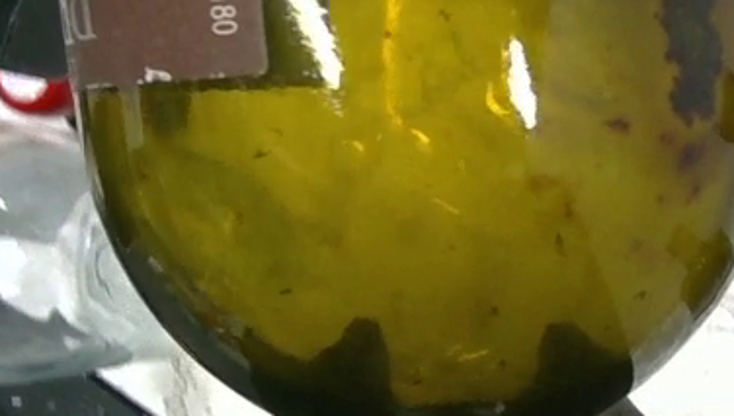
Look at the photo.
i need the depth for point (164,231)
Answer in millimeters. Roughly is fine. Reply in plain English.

The distance between the lens and point (164,231) is 89 millimeters.

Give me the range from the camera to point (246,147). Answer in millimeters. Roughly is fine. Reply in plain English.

The distance between the camera and point (246,147) comes out to 81 millimeters.

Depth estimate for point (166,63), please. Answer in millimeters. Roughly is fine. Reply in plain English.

From the lens, point (166,63) is about 84 millimeters away.

